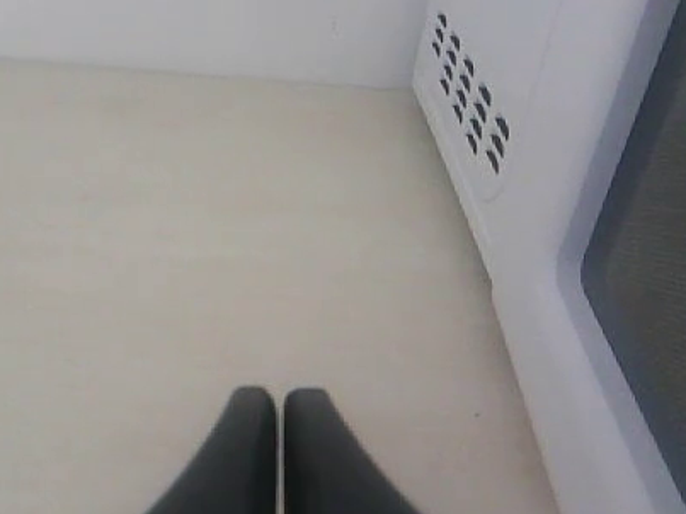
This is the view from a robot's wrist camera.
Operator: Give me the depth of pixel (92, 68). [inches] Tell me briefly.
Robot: From the viewpoint of this photo, pixel (92, 68) is 26.1 inches away.
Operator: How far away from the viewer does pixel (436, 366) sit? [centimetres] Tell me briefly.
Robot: In this image, the depth of pixel (436, 366) is roughly 41.4 centimetres.
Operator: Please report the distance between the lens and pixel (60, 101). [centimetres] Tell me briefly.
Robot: Along the camera's viewing axis, pixel (60, 101) is 60.8 centimetres out.
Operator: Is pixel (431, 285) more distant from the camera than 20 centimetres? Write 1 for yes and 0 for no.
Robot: 1
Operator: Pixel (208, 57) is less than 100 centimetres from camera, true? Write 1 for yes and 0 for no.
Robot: 1
